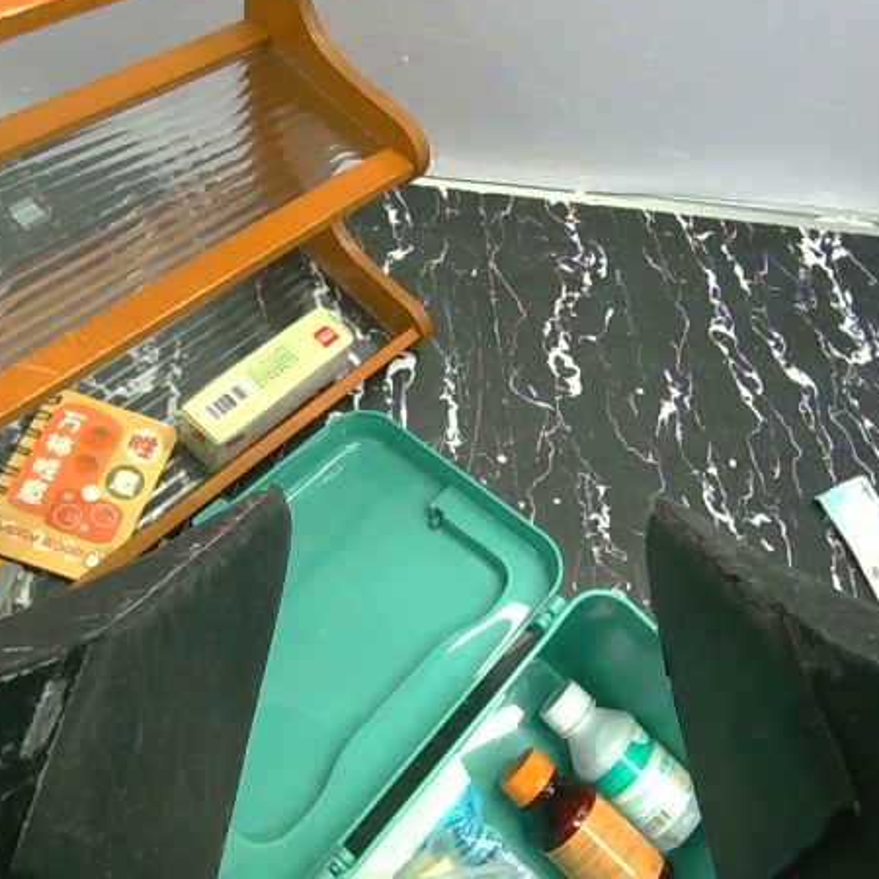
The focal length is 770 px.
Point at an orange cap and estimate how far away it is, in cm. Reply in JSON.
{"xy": [532, 772], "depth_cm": 41.3}
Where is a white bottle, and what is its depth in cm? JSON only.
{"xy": [631, 770], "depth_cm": 42.0}
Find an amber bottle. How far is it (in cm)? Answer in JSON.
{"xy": [592, 840], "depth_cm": 39.8}
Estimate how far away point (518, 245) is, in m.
0.647
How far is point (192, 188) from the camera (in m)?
0.406
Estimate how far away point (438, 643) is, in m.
0.380
